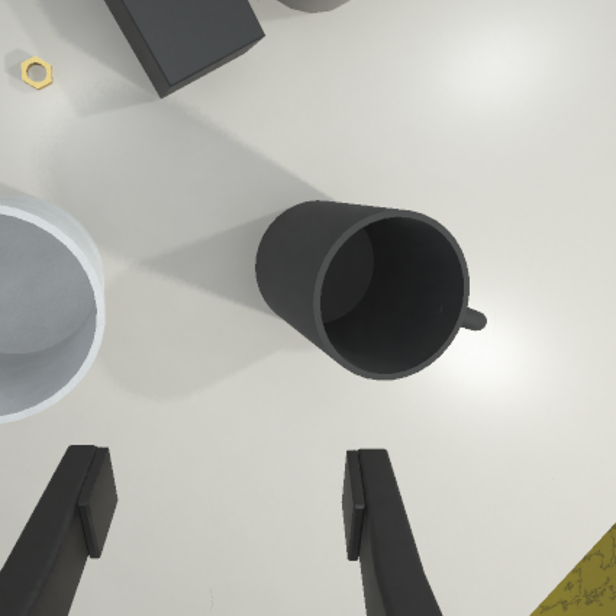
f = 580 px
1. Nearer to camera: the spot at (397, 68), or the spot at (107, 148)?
the spot at (107, 148)
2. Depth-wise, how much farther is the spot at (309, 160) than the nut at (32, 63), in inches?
2.4 inches
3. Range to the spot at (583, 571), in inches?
72.1 inches
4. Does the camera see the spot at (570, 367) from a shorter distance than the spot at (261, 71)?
no
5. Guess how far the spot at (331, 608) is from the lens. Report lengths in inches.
15.4 inches
